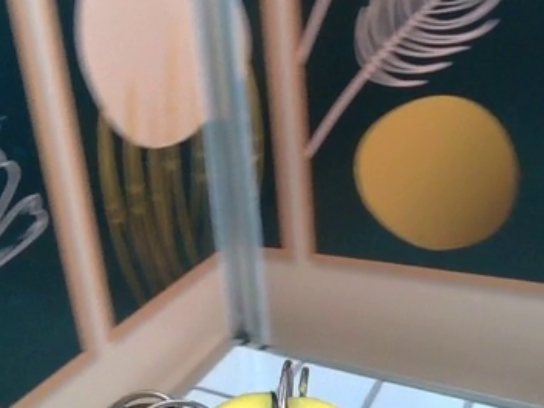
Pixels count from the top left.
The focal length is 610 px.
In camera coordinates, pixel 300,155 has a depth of 75.5 centimeters.
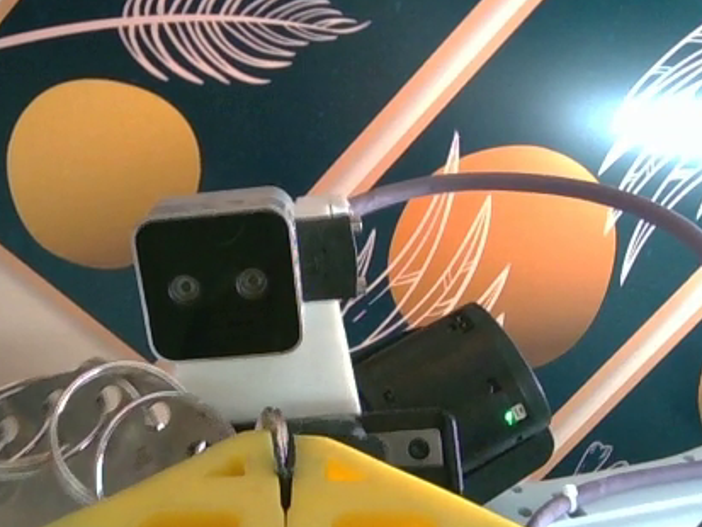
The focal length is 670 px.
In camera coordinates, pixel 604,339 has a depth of 72.2 centimeters.
